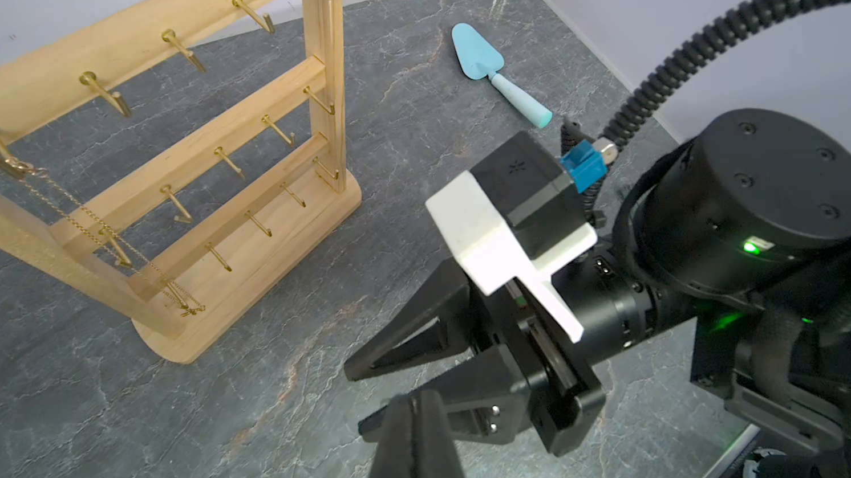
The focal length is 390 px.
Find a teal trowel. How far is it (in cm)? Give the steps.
Pixel: (482, 62)
Edges: (452, 34), (546, 125)
Span in the image = sqrt((546 - 452)^2 + (125 - 34)^2) = 131 px
True span: about 19.3 cm
Distance = focal length * true span / span in the image = 390 * 19.3 / 131 = 57.5 cm
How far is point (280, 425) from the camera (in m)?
0.348
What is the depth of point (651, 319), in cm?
19.1
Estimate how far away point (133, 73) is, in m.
0.188
